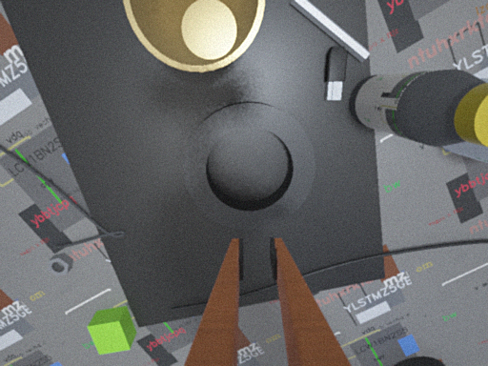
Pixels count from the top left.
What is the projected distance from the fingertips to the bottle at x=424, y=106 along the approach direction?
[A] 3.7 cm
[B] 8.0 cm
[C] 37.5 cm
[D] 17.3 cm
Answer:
[A]
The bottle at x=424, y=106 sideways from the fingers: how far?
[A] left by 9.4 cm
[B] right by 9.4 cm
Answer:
[B]
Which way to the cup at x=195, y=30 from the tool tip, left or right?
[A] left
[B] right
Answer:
[A]
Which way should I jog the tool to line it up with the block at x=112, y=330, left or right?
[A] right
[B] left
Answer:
[B]
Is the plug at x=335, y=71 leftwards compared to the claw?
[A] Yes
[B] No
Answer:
[B]
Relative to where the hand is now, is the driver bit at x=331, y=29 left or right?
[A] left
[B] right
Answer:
[B]
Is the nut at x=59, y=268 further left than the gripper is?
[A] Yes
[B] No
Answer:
[A]
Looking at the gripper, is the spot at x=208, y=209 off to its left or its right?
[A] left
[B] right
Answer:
[A]
